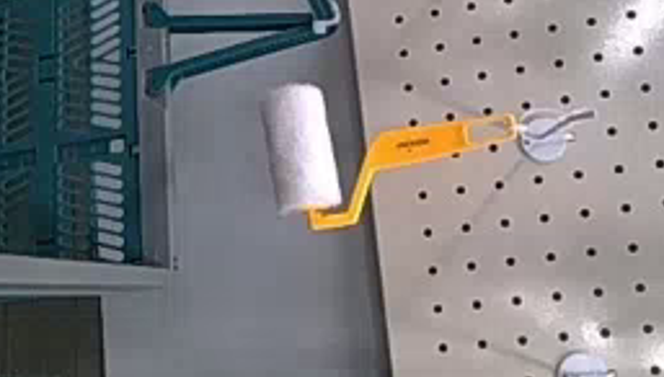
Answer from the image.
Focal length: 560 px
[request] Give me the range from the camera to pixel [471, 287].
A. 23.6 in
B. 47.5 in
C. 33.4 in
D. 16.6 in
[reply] D
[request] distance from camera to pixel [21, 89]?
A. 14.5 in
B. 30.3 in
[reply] A
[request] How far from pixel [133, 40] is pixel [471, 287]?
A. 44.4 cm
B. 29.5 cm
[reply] B
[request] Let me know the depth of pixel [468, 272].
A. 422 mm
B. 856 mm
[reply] A
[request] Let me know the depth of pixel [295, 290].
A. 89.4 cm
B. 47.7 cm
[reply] B
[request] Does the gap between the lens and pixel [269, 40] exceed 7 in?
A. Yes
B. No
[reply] A
